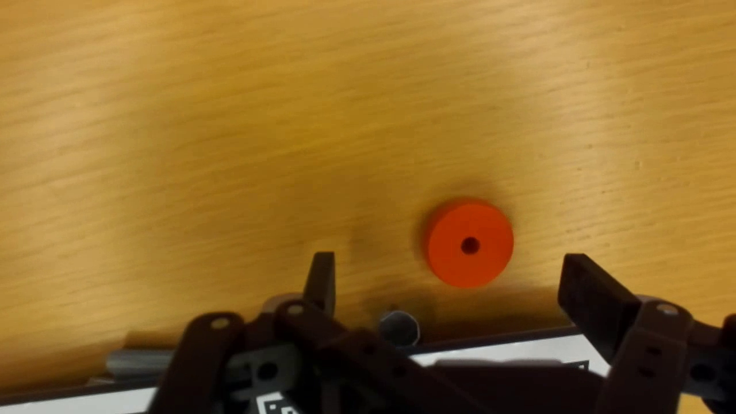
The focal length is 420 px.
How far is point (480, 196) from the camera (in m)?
0.178
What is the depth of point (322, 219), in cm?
17.5
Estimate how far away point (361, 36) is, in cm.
15.8
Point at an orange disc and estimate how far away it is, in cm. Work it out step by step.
Pixel: (468, 237)
Opposite edges: (424, 243), (513, 243)
Apparent size = 513 - 424 = 89 px
Physical size ≈ 3.7 cm
Depth = focal length * physical size / apparent size = 420 * 3.7 / 89 = 17.5 cm
